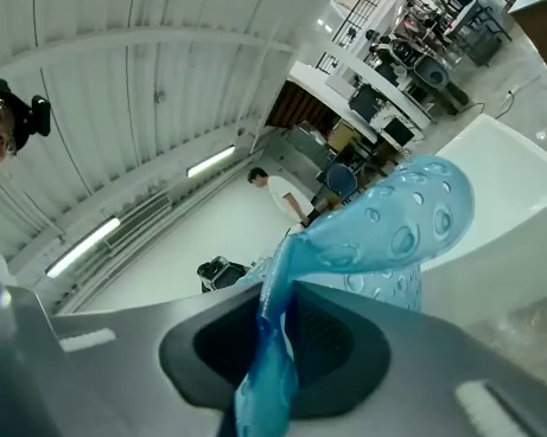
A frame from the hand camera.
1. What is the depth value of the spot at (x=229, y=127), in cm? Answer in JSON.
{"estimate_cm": 316.1}
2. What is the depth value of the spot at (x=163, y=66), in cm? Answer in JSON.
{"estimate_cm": 127.1}
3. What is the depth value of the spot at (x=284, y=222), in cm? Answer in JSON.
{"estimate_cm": 473.7}
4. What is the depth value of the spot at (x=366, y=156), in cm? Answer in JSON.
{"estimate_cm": 297.2}
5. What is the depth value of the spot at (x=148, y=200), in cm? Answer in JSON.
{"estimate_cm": 250.4}
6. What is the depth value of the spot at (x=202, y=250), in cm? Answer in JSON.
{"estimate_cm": 360.5}
